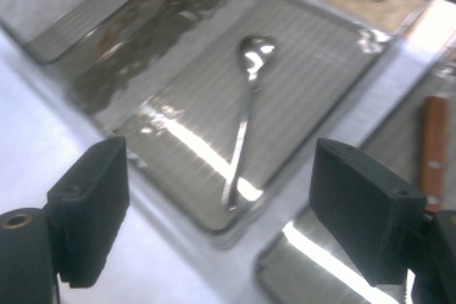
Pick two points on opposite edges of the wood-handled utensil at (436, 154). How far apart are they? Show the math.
Actual size ≈ 1.7 cm
Edge pixels: (422, 154), (445, 155)
Apparent size = sqrt((445 - 422)^2 + (155 - 154)^2) = 23 px
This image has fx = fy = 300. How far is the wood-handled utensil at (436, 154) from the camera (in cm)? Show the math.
Distance from the camera = focal length * actual size / apparent size = 300 * 1.7 / 23 = 22.2 cm
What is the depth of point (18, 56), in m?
0.359
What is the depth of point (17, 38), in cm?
25.9
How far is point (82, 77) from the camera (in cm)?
26.5
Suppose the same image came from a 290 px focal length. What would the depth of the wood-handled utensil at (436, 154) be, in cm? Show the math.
Distance from the camera = focal length * actual size / apparent size = 290 * 1.7 / 23 = 21.4 cm
